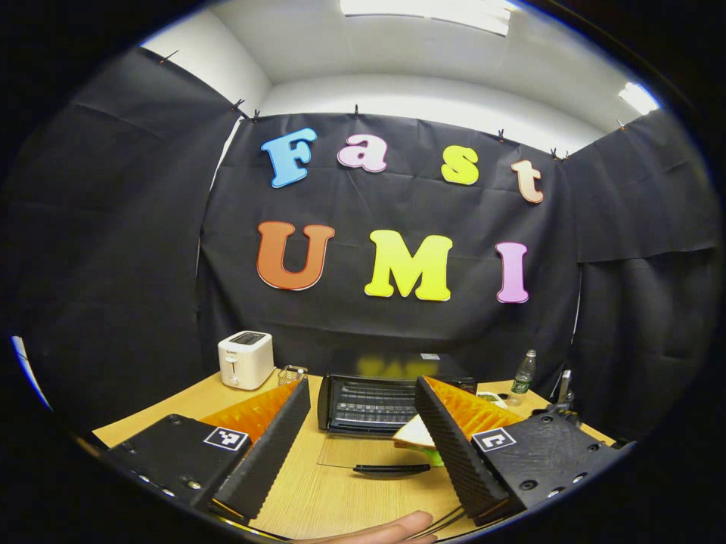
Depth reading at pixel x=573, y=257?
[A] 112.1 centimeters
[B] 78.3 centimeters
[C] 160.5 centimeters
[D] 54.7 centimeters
B
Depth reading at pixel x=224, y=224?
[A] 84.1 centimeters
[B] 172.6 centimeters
A
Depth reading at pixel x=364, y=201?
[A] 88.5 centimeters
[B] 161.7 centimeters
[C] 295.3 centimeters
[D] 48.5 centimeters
A
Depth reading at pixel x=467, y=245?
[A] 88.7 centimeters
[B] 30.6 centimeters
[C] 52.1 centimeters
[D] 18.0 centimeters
A
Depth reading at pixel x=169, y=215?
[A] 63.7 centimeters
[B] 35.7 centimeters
A
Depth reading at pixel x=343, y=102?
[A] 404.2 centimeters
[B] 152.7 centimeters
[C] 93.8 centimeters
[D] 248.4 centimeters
C
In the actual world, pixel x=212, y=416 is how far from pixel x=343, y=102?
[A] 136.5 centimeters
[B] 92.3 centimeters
A
